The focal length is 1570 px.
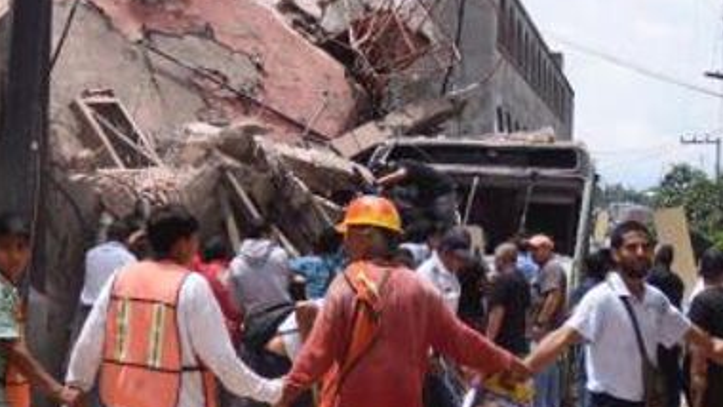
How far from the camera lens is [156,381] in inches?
238

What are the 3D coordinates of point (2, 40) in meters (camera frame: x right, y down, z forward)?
(-2.64, -1.20, 11.55)

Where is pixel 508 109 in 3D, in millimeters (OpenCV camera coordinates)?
(4655, -2977, 49653)

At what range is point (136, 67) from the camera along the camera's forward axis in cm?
1466

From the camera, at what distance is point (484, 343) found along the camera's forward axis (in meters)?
6.37

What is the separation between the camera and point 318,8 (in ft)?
59.5

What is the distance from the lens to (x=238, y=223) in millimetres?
12654

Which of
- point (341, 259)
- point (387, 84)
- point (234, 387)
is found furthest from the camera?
point (387, 84)

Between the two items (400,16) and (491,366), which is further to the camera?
(400,16)

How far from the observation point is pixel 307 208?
43.3 ft

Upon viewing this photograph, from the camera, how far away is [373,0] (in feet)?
59.2

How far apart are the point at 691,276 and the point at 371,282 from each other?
14.4 metres

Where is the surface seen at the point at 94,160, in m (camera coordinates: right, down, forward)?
(-2.13, -0.34, 12.52)

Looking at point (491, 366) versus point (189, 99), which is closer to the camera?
point (491, 366)

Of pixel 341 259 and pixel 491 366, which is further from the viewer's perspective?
pixel 341 259

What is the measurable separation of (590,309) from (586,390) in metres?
0.44

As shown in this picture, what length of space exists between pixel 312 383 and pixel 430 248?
6.25 m

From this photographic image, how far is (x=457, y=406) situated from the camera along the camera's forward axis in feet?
37.9

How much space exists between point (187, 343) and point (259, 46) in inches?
401

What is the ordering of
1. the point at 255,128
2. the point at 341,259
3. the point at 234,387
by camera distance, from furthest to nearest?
1. the point at 255,128
2. the point at 341,259
3. the point at 234,387

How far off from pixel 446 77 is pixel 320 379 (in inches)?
481

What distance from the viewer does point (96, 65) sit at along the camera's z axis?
14222 millimetres

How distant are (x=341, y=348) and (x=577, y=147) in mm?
9317
